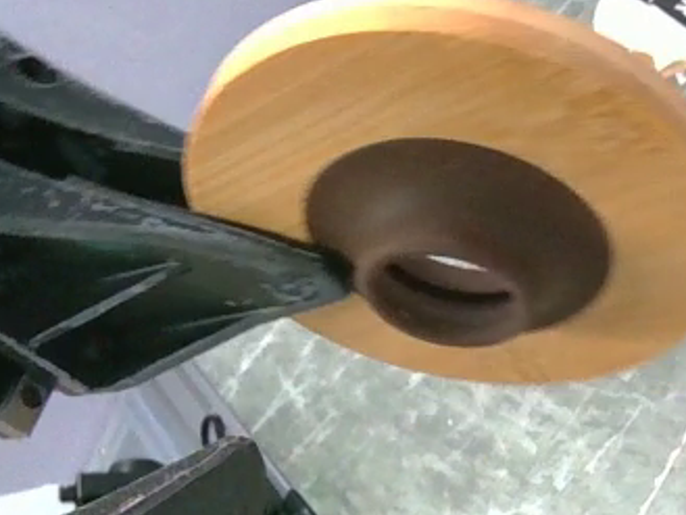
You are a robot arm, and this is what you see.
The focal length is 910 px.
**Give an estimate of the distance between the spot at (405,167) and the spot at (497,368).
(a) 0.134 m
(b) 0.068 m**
b

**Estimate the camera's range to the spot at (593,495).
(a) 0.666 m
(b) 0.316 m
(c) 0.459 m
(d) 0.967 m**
c

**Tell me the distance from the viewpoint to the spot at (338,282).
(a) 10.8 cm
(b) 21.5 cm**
b

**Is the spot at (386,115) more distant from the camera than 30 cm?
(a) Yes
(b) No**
b

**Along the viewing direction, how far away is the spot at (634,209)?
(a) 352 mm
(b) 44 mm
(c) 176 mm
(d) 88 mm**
c

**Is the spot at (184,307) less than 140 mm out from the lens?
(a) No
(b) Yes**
a

